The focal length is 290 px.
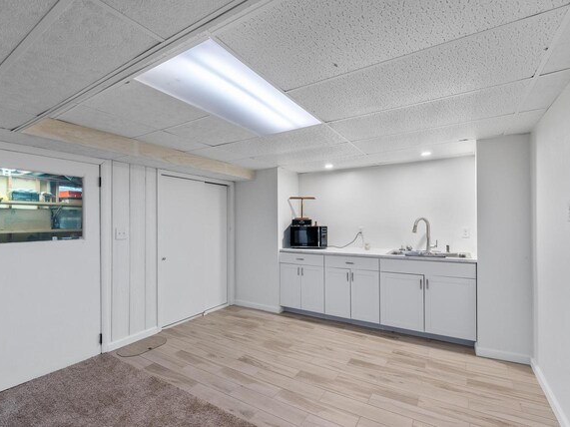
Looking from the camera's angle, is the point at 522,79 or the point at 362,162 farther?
the point at 362,162

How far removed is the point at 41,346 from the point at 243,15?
3.21 meters

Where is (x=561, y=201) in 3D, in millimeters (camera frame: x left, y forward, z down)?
(-1862, 2055, -84)

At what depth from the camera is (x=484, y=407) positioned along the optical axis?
2274mm

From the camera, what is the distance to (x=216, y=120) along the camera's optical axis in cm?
236

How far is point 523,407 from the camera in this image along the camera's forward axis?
2.27m

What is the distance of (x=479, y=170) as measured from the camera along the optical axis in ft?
10.4

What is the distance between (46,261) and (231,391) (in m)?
2.06

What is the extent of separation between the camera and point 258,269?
4685 millimetres

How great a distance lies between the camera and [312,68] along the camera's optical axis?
5.24 feet

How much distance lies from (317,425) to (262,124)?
238 centimetres

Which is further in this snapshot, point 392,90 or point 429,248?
point 429,248

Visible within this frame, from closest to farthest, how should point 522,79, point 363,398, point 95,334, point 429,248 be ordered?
point 522,79
point 363,398
point 95,334
point 429,248

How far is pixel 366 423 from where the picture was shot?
6.82ft

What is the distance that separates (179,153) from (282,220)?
189 centimetres

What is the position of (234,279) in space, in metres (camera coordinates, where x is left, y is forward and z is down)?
(0.87, 4.91, 1.12)

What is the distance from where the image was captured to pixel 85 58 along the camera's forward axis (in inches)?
51.5

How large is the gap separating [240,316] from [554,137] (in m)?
3.94

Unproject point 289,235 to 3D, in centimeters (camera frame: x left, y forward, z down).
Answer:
(-7, 476, 36)

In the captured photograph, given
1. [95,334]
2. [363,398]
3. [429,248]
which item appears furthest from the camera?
[429,248]

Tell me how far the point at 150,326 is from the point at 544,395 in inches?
154

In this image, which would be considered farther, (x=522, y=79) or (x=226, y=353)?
(x=226, y=353)

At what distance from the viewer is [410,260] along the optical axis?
358cm
